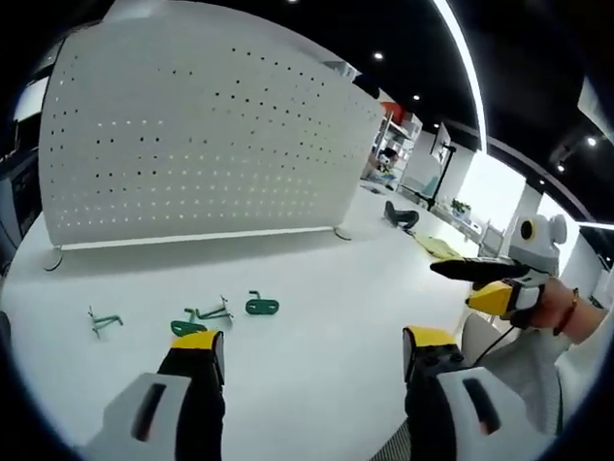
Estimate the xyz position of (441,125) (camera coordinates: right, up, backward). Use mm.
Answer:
(1276, 1011, -1457)

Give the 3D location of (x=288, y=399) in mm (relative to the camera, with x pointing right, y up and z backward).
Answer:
(-20, -174, -158)

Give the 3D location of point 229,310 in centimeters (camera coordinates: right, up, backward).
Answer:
(-9.6, -9.7, -22.6)

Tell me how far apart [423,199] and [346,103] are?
1.870 m

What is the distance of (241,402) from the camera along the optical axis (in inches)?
5.52

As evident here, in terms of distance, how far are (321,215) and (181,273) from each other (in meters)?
0.360

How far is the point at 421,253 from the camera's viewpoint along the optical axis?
2.118ft

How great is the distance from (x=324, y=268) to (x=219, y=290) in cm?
20.9

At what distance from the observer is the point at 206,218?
340mm

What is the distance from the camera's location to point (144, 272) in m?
0.231

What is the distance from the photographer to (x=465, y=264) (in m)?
0.193

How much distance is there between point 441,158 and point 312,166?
2.138m

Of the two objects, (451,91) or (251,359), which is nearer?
(251,359)

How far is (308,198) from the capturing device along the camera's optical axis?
0.465m

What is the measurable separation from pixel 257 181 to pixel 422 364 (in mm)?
365

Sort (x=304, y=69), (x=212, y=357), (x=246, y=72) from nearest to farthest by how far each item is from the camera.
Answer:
(x=212, y=357)
(x=246, y=72)
(x=304, y=69)

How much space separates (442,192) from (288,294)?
18.787 ft

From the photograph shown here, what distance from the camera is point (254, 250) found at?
1.241 ft

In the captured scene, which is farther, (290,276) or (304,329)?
(290,276)

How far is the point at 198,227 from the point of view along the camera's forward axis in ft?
1.109

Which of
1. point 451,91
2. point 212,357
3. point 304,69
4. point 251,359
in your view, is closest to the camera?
point 212,357

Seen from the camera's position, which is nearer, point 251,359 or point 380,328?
point 251,359

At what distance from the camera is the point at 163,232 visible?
0.974 ft
